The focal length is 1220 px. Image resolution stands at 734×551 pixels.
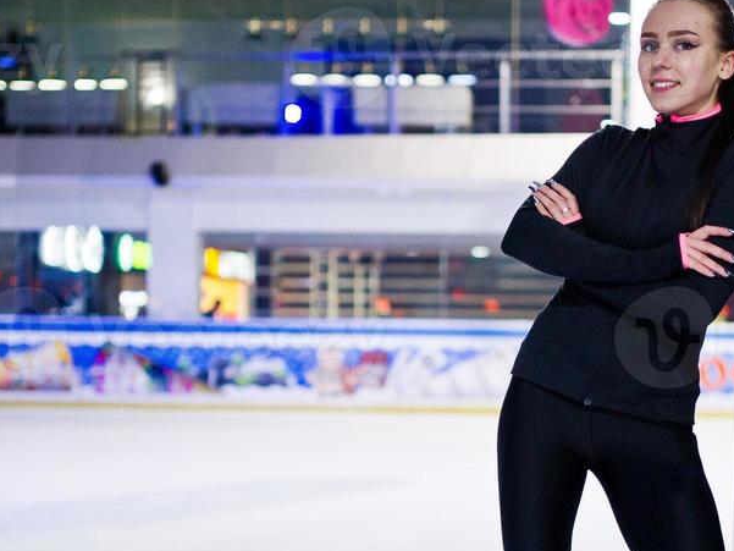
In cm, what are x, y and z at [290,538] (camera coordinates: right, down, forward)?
(-30, 104, 480)

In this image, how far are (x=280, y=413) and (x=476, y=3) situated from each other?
656 cm

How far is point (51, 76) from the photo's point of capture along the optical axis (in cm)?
1514

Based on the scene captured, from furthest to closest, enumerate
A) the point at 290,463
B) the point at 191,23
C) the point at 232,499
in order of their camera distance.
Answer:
the point at 191,23
the point at 290,463
the point at 232,499

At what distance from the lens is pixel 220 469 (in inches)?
273

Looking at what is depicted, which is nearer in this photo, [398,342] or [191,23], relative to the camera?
[398,342]

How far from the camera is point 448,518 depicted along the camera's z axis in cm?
532

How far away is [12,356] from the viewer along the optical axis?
11369 millimetres

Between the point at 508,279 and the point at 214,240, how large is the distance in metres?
3.33

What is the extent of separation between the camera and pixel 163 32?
16565 mm

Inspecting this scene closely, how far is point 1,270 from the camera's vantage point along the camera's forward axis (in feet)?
47.4

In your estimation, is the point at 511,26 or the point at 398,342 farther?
the point at 511,26

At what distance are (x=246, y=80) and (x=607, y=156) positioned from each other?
13626mm

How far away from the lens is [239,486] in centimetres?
626

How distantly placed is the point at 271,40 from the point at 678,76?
1423 cm

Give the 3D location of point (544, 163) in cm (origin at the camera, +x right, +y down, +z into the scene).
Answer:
(172, -108, 1191)

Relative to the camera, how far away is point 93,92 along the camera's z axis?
14.9m

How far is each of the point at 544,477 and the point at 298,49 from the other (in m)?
13.7

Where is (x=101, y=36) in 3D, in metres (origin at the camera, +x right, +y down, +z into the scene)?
(-3.47, -3.12, 16.60)

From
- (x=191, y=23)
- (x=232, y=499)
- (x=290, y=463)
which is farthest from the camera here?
(x=191, y=23)

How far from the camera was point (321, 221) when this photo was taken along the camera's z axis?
13754 millimetres

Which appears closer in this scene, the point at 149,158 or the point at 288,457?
the point at 288,457

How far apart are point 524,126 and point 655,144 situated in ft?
40.6
